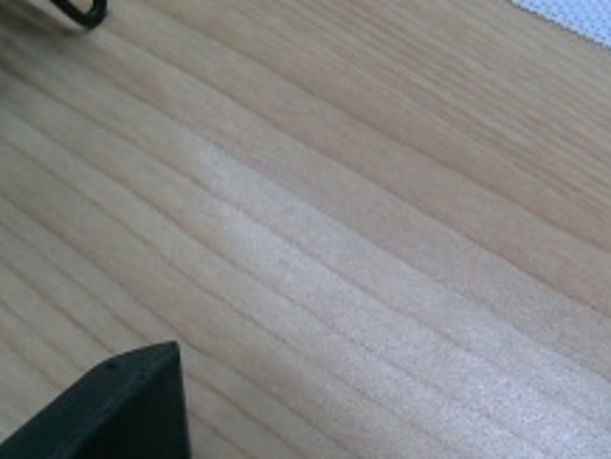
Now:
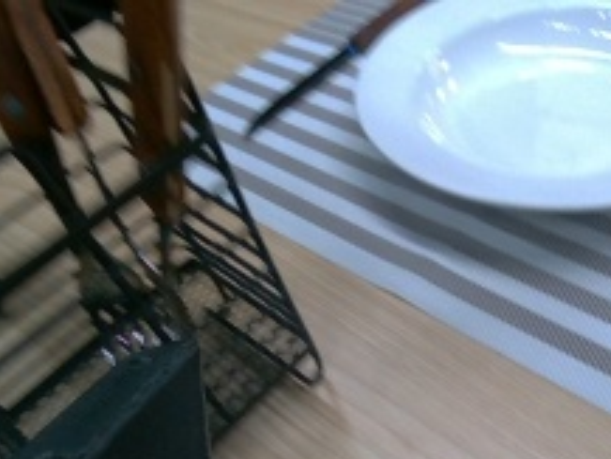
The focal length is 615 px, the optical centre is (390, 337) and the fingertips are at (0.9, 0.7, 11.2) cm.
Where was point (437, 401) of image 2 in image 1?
[325, 47]
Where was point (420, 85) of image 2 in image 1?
out of view
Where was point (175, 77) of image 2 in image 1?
out of view
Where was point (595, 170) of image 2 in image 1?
out of view
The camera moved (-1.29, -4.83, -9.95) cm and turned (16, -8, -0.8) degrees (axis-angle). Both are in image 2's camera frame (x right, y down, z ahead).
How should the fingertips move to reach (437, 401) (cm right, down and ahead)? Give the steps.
Same point in image 1: (325, 47)
Lens distortion: small
Corrected for the turn = (325, 47) rotated by (-16, 8, 0.8) degrees = (416, 238)
Shift in y = 238 - 401 = -163 px
Pixels from centre = 238 - 337 = -99 px
Depth = (focal length × move down - pixels from centre × move ahead) / shift = (615 × (-4.83) - (-99) × (-9.95)) / (-163) = (-2970.45 - 985.05) / (-163) = -3955.5 / (-163) = 24.3 cm
Right of the camera = (x - centre x) × depth / focal length = (437 - 390) × 24.3 / 615 = 1.9 cm
Down from the camera = (y - centre y) × depth / focal length = (401 - 337) × 24.3 / 615 = 2.5 cm
From the fingertips = (right, down, depth) - fingertips = (1.9, 2.5, 24.3) - (0.9, 0.7, 11.2) = (1.0, 1.8, 13.1) cm
Would closing now pinch that exact spot? no
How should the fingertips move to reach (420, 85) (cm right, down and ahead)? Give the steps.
Same point in image 1: out of view, so can't triangulate
Depth ≈ 33.3 cm
Right of the camera = (x - centre x) × depth / focal length = (420 - 390) × 33.3 / 615 = 1.6 cm
Down from the camera = (y - centre y) × depth / focal length = (85 - 337) × 33.3 / 615 = -13.6 cm
From the fingertips = (right, down, depth) - fingertips = (1.6, -13.6, 33.3) - (0.9, 0.7, 11.2) = (0.7, -14.3, 22.1) cm
Would closing now pinch that exact spot? no
